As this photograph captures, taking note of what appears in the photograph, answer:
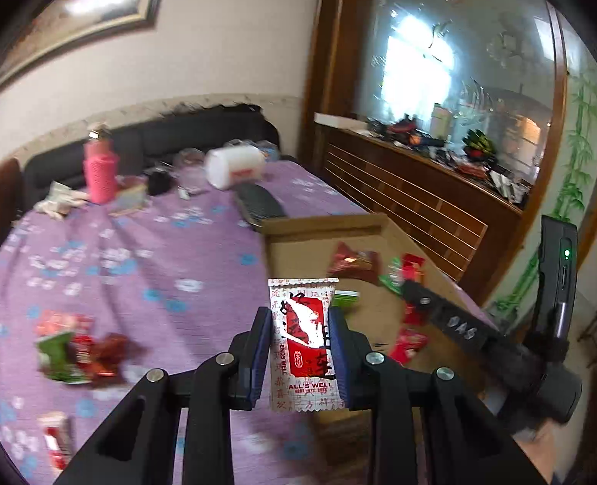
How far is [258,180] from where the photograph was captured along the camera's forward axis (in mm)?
527

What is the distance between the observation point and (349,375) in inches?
2.78

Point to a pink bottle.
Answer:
[99,174]

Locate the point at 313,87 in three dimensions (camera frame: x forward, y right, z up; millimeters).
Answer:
(1376, 102, 1081)

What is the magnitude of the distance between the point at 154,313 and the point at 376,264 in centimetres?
26.7

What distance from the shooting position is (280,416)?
0.497ft

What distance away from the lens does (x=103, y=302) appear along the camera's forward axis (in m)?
0.20

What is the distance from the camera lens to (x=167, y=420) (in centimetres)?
4.9

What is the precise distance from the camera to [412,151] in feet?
2.81

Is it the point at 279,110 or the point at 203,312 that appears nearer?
the point at 203,312

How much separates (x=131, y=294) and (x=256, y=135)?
4.706 feet

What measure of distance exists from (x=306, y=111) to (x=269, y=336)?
1.68 metres

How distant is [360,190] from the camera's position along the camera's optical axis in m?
1.13

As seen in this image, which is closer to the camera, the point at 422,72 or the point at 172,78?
the point at 422,72

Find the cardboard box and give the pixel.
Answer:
[324, 229]

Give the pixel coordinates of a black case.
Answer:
[259,205]

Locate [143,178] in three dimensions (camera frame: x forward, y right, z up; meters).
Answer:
(0.489, -0.393, 0.167)

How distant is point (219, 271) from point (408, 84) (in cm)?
129.0

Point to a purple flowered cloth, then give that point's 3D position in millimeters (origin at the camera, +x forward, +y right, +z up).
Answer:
(148, 262), at (270, -201, -25)

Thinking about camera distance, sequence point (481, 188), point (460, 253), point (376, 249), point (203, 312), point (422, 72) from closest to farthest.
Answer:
point (203, 312) → point (376, 249) → point (481, 188) → point (460, 253) → point (422, 72)

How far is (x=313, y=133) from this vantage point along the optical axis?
155.4 centimetres
